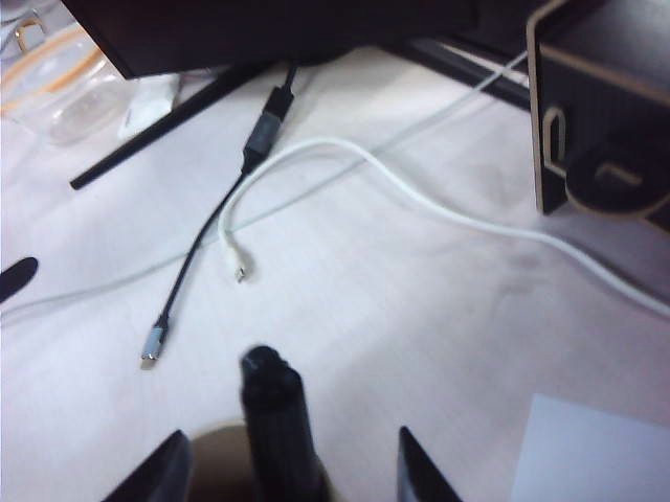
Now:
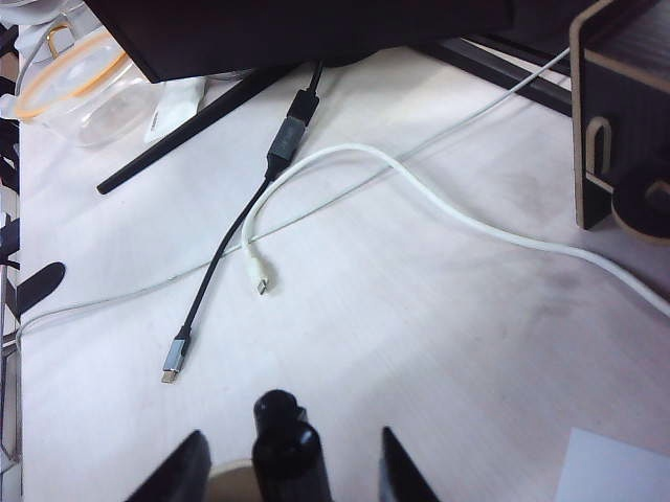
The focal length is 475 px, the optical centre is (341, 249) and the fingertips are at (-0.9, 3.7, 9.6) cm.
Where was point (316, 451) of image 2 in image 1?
[298, 389]
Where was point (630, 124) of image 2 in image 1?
[582, 114]
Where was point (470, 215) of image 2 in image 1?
[439, 204]
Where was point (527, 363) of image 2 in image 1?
[492, 337]
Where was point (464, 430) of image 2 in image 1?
[435, 400]
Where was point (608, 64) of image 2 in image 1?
[562, 58]
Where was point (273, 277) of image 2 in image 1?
[251, 266]
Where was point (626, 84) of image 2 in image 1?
[577, 76]
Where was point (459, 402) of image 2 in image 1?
[430, 375]
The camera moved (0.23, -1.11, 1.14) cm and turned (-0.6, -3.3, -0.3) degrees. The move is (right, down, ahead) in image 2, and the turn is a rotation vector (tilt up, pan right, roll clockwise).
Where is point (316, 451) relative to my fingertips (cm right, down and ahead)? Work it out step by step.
Same point in image 1: (298, 389)
Lens distortion: small
Corrected for the turn = (298, 389) rotated by (0.6, 3.3, 0.3) degrees = (325, 383)
Disparity in y = 383 − 451 = -68 px
Pixels from centre = 383 − 249 = 134 px
Depth = (focal length × move down − pixels from centre × move ahead) ÷ disparity = (475 × (-1.11) − 134 × 1.14) ÷ (-68) = (-527.25 − 152.76) ÷ (-68) = -680.01 ÷ (-68) = 10.0 cm
Right of the camera = (x − centre x) × depth ÷ focal length = (316 − 341) × 10.0 ÷ 475 = -0.5 cm
Down from the camera = (y − centre y) × depth ÷ focal length = (451 − 249) × 10.0 ÷ 475 = 4.3 cm
Offset = (right, down, depth) − fingertips = (-0.5, 4.3, 10.0) − (-0.9, 3.7, 9.6) = (0.4, 0.6, 0.4) cm
If I closed now, would that point be between the fingertips? yes
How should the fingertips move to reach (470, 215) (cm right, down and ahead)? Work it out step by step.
Same point in image 1: (439, 204)
Lens distortion: small
Corrected for the turn = (439, 204) rotated by (0.6, 3.3, 0.3) degrees = (468, 199)
Disparity in y = 199 − 215 = -16 px
Pixels from centre = 199 − 249 = -50 px
Depth = (focal length × move down − pixels from centre × move ahead) ÷ disparity = (475 × (-1.11) − (-50) × 1.14) ÷ (-16) = (-527.25 − (-57)) ÷ (-16) = -470.25 ÷ (-16) = 29.4 cm
Right of the camera = (x − centre x) × depth ÷ focal length = (470 − 341) × 29.4 ÷ 475 = 8.0 cm
Down from the camera = (y − centre y) × depth ÷ focal length = (215 − 249) × 29.4 ÷ 475 = -2.1 cm
Offset = (right, down, depth) − fingertips = (8.0, -2.1, 29.4) − (-0.9, 3.7, 9.6) = (8.9, -5.8, 19.8) cm
If I closed now, would that point be between the fingertips? no
